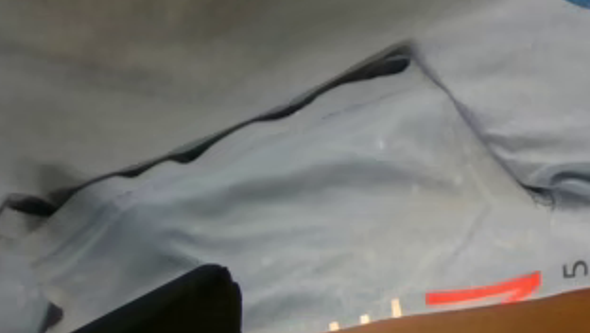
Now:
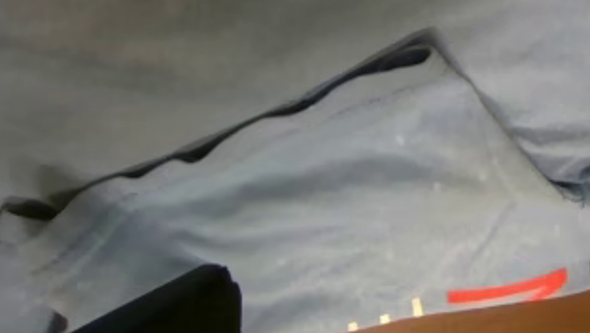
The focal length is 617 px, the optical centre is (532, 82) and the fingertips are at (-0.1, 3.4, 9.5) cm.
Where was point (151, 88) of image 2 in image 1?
[148, 93]
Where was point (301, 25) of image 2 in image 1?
[290, 36]
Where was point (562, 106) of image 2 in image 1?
[533, 115]
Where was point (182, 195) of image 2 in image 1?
[175, 195]
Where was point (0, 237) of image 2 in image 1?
[2, 232]
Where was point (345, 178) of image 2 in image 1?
[328, 181]
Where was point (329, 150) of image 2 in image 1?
[314, 153]
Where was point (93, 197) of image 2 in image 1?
[90, 195]
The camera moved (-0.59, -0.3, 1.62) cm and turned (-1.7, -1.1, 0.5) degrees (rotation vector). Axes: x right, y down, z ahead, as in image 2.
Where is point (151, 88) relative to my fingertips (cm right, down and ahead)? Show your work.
Same point in image 1: (148, 93)
Lens distortion: small
With the camera's turn undone = (148, 93) rotated by (1.7, 1.1, -0.5) degrees = (164, 78)
Shift in x = 164 - 151 = 13 px
Pixels from centre = 164 - 532 = -368 px
Depth = (focal length * move right - pixels from centre * move ahead) / shift = (617 * (-0.59) - (-368) * 1.62) / 13 = (-364.03 - (-596.16)) / 13 = 232.13 / 13 = 17.9 cm
Right of the camera = (x - centre x) * depth / focal length = (151 - 532) * 17.9 / 617 = -11.1 cm
Down from the camera = (y - centre y) * depth / focal length = (88 - 82) * 17.9 / 617 = 0.2 cm
From the fingertips = (right, down, depth) - fingertips = (-11.1, 0.2, 17.9) - (-0.1, 3.4, 9.5) = (-11.0, -3.2, 8.4) cm
Would the fingertips close on that exact spot? no
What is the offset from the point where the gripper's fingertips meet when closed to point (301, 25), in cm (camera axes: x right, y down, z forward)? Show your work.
Same point in image 1: (290, 36)
Lens distortion: small
With the camera's turn undone = (290, 36) rotated by (1.7, 1.1, -0.5) degrees = (302, 20)
Shift in y = 20 - 25 = -5 px, too small to triangulate
Depth by eye ≈ 18.5 cm
Right of the camera = (x - centre x) * depth / focal length = (301 - 532) * 18.5 / 617 = -6.9 cm
Down from the camera = (y - centre y) * depth / focal length = (25 - 82) * 18.5 / 617 = -1.7 cm
From the fingertips = (right, down, depth) - fingertips = (-6.9, -1.7, 18.5) - (-0.1, 3.4, 9.5) = (-6.8, -5.1, 9.0) cm
Would the fingertips close on that exact spot? no
